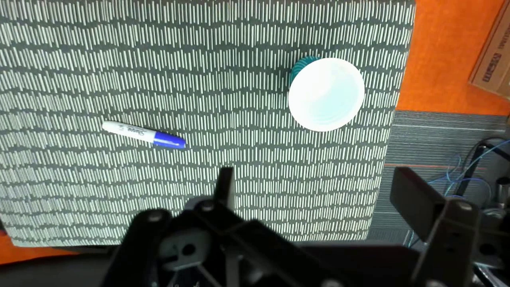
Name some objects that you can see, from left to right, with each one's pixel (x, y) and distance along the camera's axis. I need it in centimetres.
1. blue marker: [164, 139]; 50.0 cm
2. white and teal cup: [325, 94]; 38.1 cm

